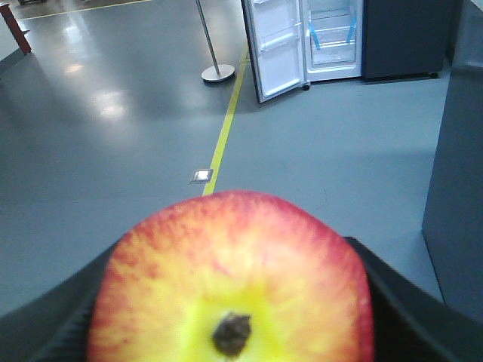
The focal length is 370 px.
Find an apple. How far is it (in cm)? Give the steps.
Position in the image: (227, 275)
Edges: (104, 276), (365, 276)
Span in the image = 365 - 104 = 261 px
Actual span ≈ 6.1 cm
Distance = focal length × actual span / span in the image = 370 × 6.1 / 261 = 8.6 cm
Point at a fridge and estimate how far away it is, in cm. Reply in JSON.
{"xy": [304, 41], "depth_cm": 234.0}
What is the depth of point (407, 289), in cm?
8.6
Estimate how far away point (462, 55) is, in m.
0.979
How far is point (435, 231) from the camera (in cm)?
131.8
